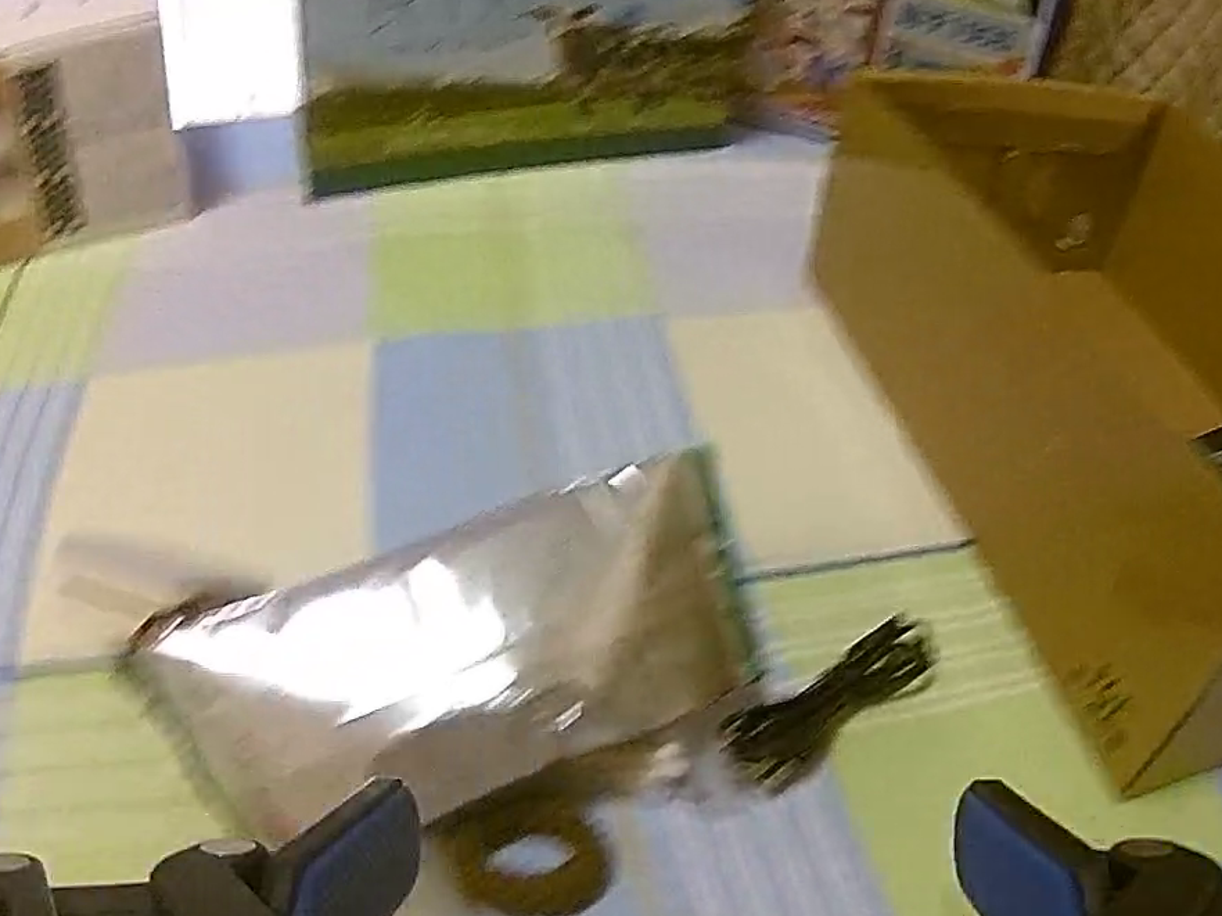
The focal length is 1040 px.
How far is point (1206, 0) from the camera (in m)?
0.705
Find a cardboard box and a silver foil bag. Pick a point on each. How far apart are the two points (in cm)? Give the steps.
Cardboard box: pixel (22, 117), depth ≈ 43.4 cm
Silver foil bag: pixel (568, 635), depth ≈ 30.7 cm
Offset in the image plane ≈ 41.0 cm
Depth offset = 43.4 − 30.7 = 12.7 cm
Straight-line distance = √(offset in the image plane² + depth offset²) = √(41.0² + 12.7²) = 42.9 cm
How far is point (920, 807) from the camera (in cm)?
34.6
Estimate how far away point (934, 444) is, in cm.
45.1
